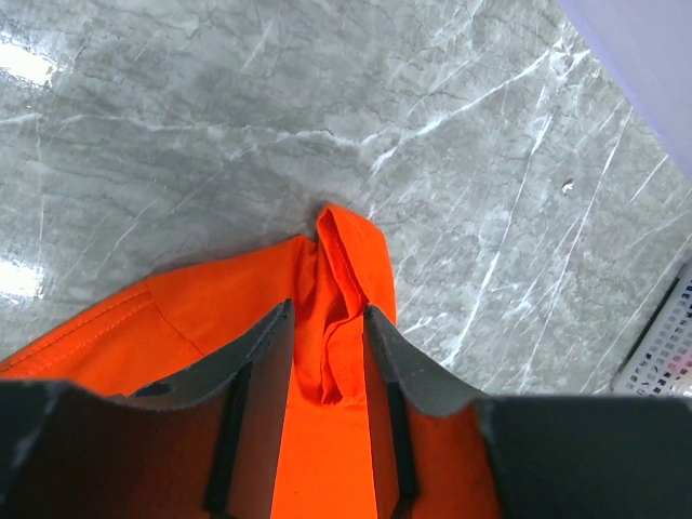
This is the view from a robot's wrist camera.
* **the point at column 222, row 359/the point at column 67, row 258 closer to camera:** The point at column 222, row 359
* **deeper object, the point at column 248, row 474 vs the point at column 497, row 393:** The point at column 497, row 393
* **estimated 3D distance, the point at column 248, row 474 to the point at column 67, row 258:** 15.9 centimeters
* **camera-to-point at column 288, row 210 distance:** 24.1 centimeters
